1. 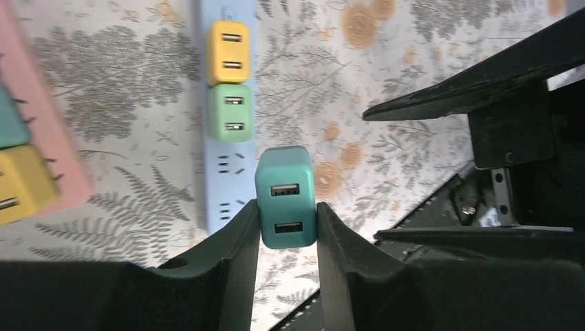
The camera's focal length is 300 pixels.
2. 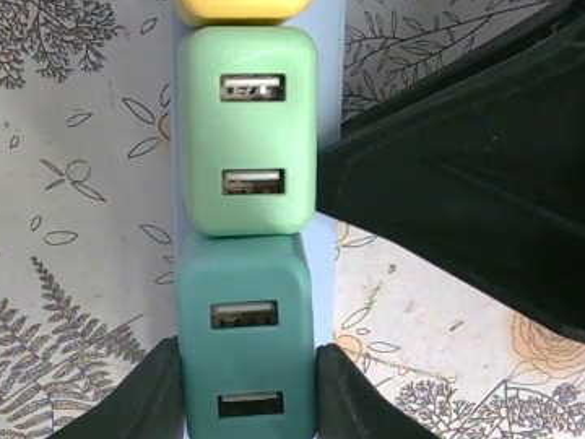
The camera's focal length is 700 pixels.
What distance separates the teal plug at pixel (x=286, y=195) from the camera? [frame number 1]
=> Approximately 12.9 centimeters
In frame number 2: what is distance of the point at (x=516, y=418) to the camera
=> Approximately 24.8 centimeters
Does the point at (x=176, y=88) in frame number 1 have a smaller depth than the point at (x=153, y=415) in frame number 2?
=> No
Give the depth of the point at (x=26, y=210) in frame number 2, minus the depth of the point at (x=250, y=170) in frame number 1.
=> -6.3 centimeters
